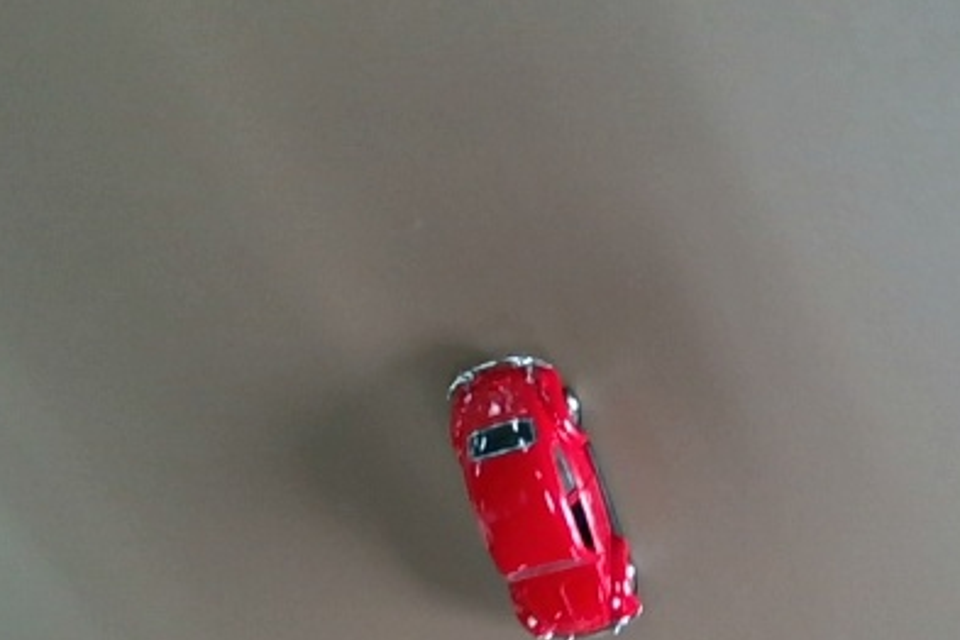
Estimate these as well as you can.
Question: How wide must the gripper open to fit around the red beetle toy located at (545, 499), in centimetres? Just the number.
Answer: 4.6

Question: Check the length of the red beetle toy located at (545, 499). I need it in centimetres. Just the number.
Answer: 10.5

Question: Report the depth value at the red beetle toy located at (545, 499). I need it in centimetres. Just the number.
Answer: 31.6

